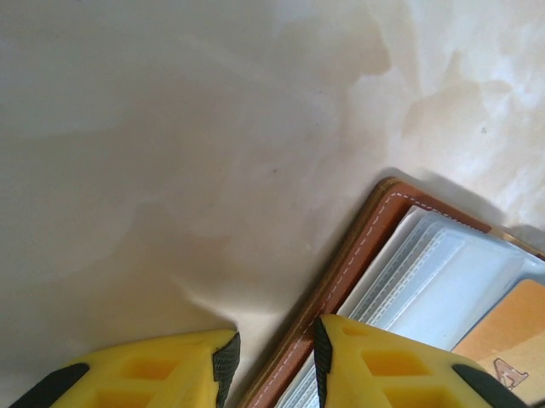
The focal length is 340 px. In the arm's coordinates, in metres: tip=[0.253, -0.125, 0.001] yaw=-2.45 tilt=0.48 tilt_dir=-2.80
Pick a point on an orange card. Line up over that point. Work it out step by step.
Orange card: at (511, 326)
Going straight down, the gripper lands at: (269, 328)
Error right in the image ≈ 0.104 m
Error up in the image ≈ -0.038 m
Image right, in the arm's axes = (cos(yaw), sin(yaw)) = (cos(-2.45), sin(-2.45)) = (-0.770, -0.638)
Image up, in the arm's axes = (-sin(yaw), cos(yaw)) = (0.638, -0.770)
Move = error right × image right + error up × image up = 0.104 × (-0.770, -0.638) + (-0.038) × (0.638, -0.770) = (-0.104, -0.037) m
Target = tip + move = (0.253, -0.125) + (-0.104, -0.037) = (0.149, -0.162) m
Length of the move = √((-0.104)² + (-0.037)²) = 0.110 m
Lined up before the move (within 0.02 m)? 0.110 ≥ 0.02, so no
